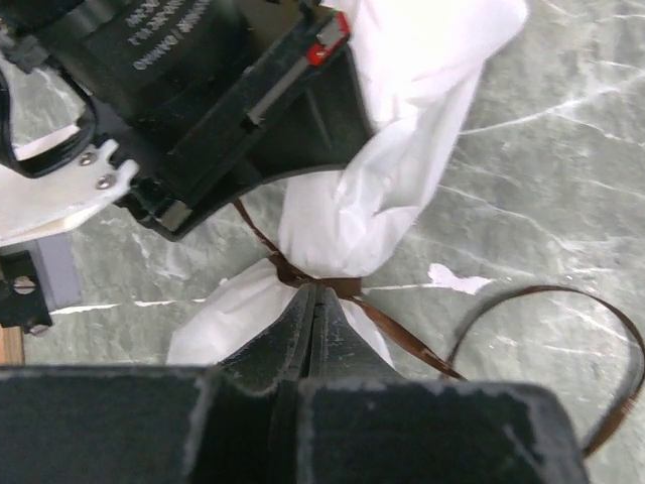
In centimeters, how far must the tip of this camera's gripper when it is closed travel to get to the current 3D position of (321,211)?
8.0

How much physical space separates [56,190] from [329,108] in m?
0.107

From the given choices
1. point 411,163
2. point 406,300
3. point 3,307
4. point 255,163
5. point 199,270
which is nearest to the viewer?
point 3,307

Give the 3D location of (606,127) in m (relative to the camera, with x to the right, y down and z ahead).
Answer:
(0.143, -0.058, 0.213)

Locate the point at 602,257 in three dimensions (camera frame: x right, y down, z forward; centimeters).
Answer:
(14.2, 0.8, 21.4)

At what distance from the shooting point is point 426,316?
0.235m

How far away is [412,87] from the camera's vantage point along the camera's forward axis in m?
0.194

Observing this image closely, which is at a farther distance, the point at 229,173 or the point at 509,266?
the point at 509,266

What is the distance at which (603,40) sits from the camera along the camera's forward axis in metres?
0.213

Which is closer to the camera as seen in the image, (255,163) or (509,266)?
(255,163)

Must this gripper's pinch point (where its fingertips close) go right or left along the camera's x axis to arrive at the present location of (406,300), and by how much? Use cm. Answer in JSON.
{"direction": "right", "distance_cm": 4.7}

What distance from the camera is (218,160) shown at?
0.149m

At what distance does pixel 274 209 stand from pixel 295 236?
0.033 metres

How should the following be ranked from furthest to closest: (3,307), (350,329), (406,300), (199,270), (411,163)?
1. (199,270)
2. (406,300)
3. (411,163)
4. (3,307)
5. (350,329)

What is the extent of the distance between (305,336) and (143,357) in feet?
0.709

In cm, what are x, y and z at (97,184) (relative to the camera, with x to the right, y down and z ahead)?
(-7.3, -1.9, 14.2)

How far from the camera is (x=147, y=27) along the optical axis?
0.120 m

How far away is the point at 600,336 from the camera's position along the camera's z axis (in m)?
0.215

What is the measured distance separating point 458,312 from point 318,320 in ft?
0.473

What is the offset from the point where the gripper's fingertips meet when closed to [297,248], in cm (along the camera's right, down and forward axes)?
(-1.2, -1.5, 7.9)

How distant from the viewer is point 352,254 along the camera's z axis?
216 millimetres

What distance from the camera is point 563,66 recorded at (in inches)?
8.57

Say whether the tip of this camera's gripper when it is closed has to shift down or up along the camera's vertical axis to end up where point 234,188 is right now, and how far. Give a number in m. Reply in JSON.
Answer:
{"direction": "up", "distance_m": 0.039}

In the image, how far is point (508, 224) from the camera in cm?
22.5

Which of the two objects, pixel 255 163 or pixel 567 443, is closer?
pixel 567 443

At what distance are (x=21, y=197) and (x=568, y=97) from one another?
243 mm
